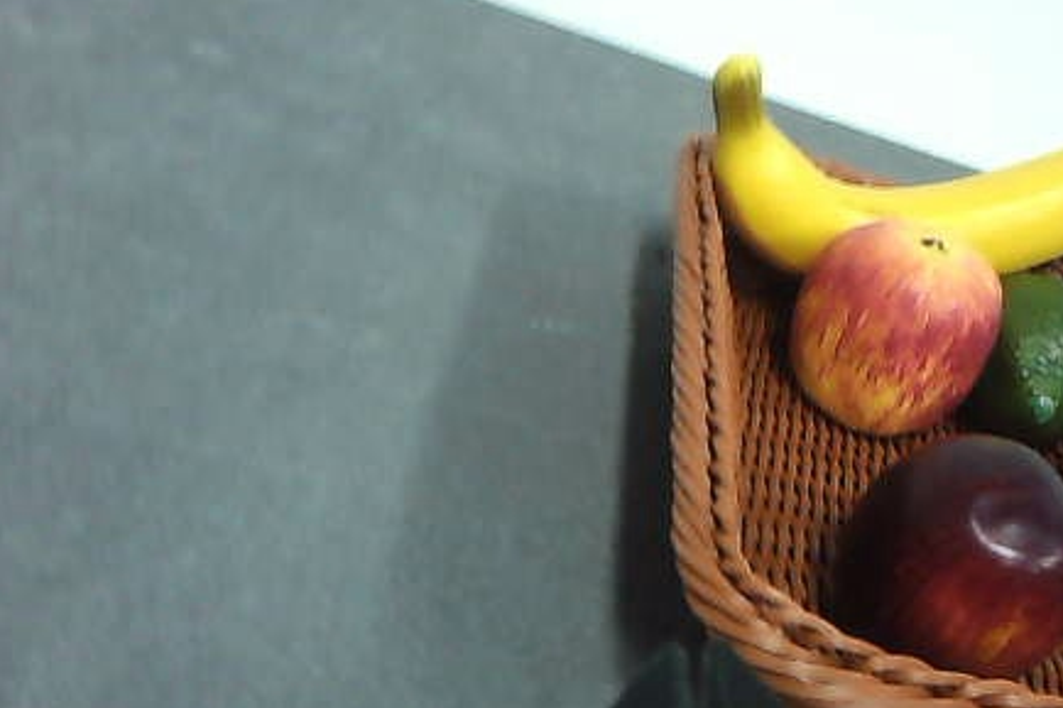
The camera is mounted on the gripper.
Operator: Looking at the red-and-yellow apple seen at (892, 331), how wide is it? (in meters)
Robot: 0.066 m
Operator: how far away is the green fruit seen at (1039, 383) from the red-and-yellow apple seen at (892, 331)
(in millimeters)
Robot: 68 mm
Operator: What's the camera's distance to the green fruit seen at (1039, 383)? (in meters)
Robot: 0.394 m
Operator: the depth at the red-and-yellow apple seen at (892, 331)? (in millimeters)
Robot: 362 mm
